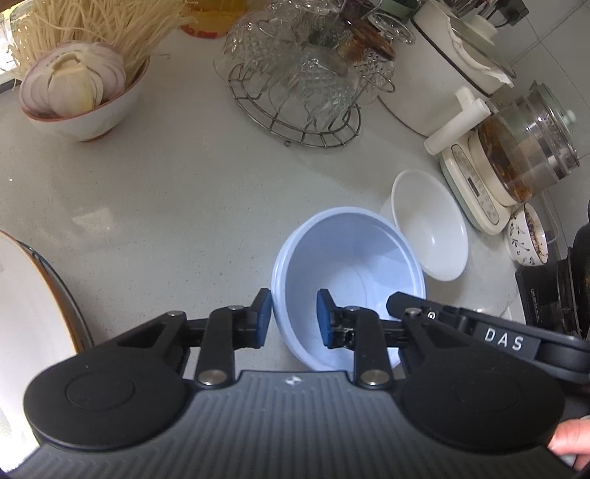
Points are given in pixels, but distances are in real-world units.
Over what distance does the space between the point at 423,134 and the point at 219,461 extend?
0.453m

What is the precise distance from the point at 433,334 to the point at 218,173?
0.206 meters

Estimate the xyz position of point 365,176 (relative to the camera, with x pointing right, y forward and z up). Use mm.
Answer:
(79, 301, 62)

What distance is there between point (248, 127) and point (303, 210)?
0.102 m

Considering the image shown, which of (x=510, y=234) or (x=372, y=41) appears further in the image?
(x=510, y=234)

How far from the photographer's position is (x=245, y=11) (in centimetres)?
29.0

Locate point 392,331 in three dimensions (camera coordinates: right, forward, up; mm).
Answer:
(36, 94, -37)

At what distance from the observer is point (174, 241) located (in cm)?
19.7

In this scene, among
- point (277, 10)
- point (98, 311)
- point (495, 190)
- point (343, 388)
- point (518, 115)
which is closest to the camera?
point (343, 388)

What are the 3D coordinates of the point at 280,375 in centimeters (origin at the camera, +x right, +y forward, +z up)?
(-0.4, 6.1, -3.5)

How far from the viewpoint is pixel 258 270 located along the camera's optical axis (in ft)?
0.706

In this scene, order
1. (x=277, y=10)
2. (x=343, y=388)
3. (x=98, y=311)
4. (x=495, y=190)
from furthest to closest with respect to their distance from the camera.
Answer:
(x=495, y=190), (x=277, y=10), (x=98, y=311), (x=343, y=388)

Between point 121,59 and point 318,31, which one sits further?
point 318,31

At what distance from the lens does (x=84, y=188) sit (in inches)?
6.97

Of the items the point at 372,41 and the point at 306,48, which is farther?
the point at 306,48

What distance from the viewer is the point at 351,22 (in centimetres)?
16.4

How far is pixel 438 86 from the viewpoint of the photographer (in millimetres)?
299

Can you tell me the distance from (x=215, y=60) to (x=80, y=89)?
0.203 meters

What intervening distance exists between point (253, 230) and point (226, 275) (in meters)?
0.044

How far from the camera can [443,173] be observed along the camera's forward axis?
370mm

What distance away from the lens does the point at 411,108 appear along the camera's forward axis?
0.352 metres

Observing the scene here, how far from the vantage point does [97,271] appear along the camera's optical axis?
164 millimetres

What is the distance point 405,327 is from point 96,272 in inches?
7.85
